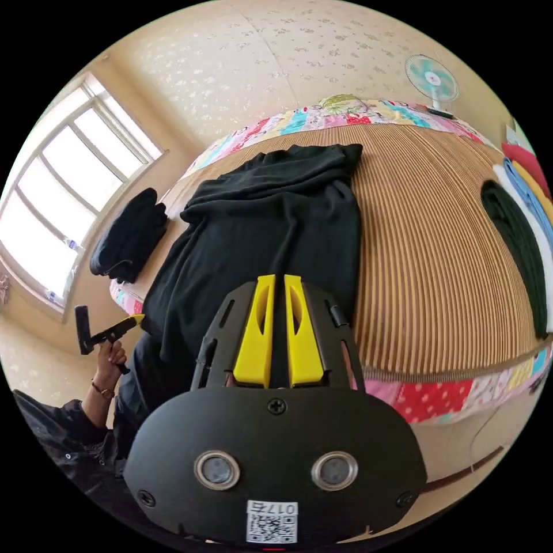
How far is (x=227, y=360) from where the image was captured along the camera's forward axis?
0.065 metres

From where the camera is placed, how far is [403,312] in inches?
6.44

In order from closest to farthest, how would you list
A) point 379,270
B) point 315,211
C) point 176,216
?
point 379,270 < point 315,211 < point 176,216

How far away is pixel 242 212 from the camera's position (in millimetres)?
338

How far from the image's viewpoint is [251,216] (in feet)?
1.082

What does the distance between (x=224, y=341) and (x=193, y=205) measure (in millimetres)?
468

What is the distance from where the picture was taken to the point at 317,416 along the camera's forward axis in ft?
0.135

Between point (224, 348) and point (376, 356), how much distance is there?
172mm

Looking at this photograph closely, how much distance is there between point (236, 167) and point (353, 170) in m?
0.504

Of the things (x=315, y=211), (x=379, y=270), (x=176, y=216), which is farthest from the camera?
(x=176, y=216)

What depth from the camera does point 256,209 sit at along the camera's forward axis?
12.68 inches

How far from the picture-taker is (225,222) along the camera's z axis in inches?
14.08

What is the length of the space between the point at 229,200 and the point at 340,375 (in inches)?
16.04

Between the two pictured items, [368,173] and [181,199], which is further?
[181,199]

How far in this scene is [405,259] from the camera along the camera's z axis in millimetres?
187

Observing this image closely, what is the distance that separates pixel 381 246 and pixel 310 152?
36.2cm

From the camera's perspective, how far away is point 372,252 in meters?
0.212

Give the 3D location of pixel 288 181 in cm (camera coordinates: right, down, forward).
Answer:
(2.6, -21.7, 30.9)

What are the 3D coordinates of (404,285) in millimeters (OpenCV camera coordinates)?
(167, 3, 176)

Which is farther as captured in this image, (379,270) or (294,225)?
(294,225)

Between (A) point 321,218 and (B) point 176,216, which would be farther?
(B) point 176,216

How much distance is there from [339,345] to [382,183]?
0.362 m

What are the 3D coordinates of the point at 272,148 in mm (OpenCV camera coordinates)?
(-18, -569, 552)
